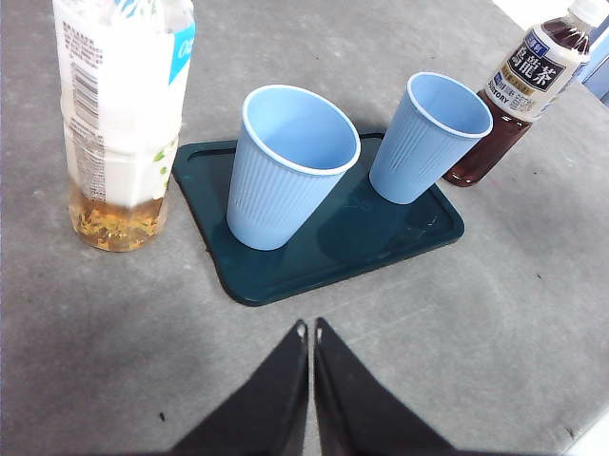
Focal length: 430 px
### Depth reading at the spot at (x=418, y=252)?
approx. 41.2 centimetres

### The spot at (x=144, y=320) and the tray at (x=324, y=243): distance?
approx. 15.9 centimetres

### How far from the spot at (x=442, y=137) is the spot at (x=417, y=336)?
approx. 16.7 centimetres

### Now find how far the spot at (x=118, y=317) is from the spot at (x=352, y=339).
approx. 16.9 centimetres

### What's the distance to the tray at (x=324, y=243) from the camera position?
approx. 37.8 centimetres

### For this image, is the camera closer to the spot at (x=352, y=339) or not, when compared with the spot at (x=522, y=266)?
yes

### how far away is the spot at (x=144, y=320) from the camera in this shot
approx. 28.8 centimetres

